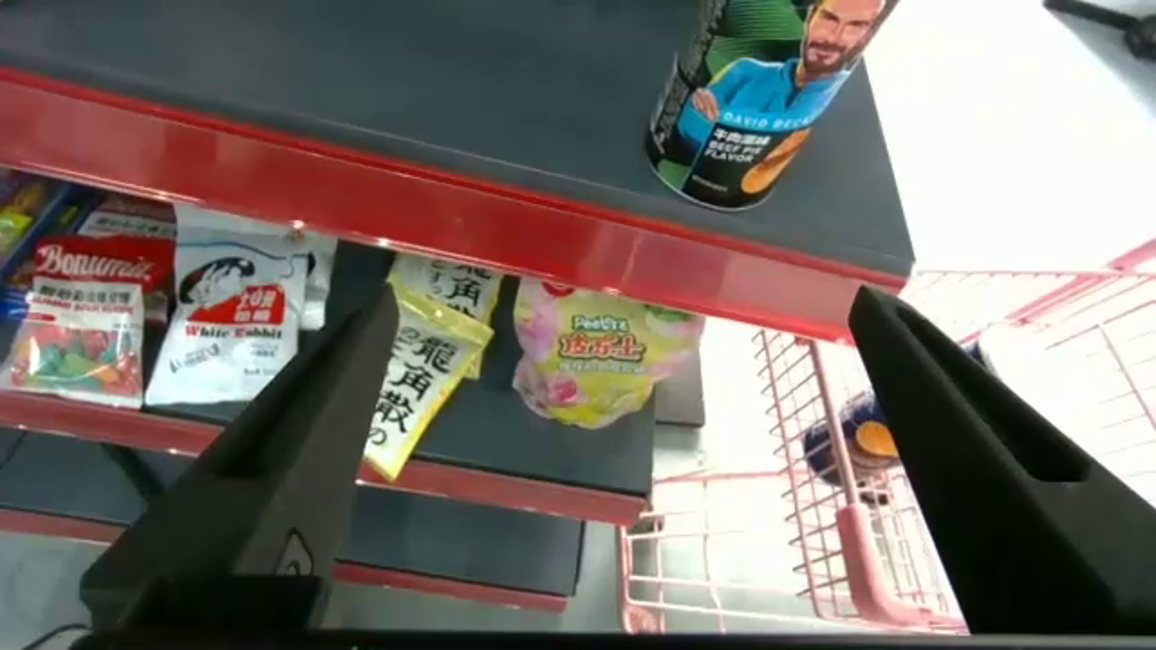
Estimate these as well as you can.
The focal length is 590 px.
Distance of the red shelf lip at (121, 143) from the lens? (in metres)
0.232 metres
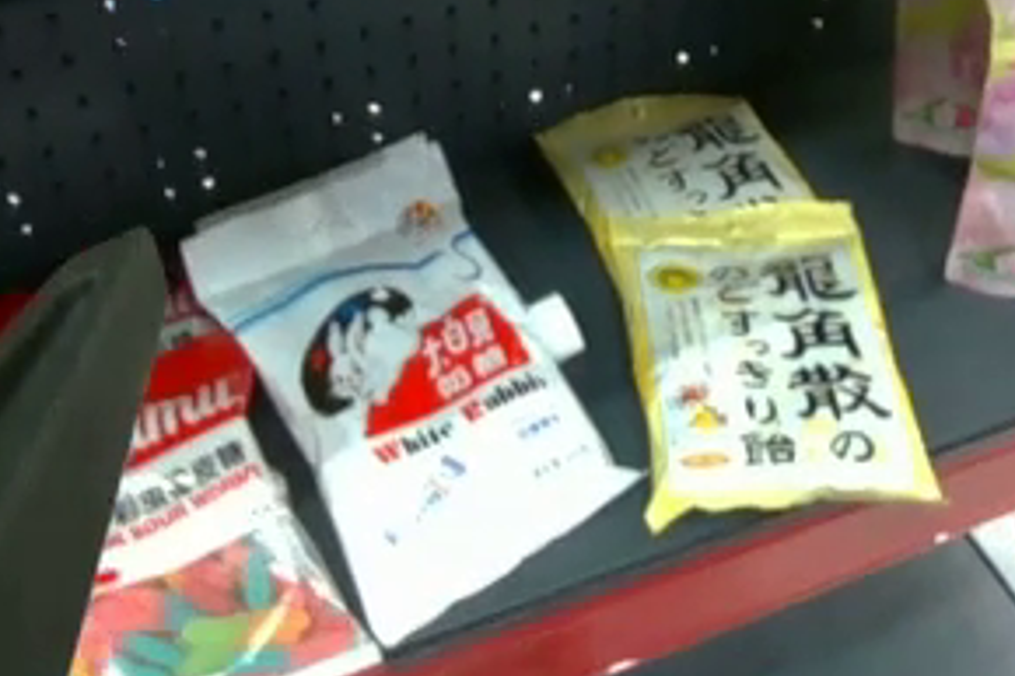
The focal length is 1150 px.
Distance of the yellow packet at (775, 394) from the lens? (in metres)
0.542 metres
